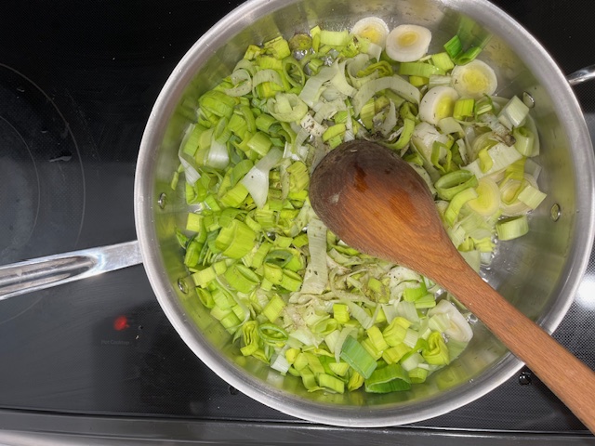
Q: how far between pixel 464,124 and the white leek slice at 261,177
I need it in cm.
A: 14.9
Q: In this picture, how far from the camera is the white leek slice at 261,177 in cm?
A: 53.5
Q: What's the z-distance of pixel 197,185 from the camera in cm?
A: 54.6
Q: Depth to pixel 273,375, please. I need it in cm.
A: 54.6
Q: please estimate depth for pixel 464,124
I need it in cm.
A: 55.0
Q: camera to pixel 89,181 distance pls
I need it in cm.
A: 59.1
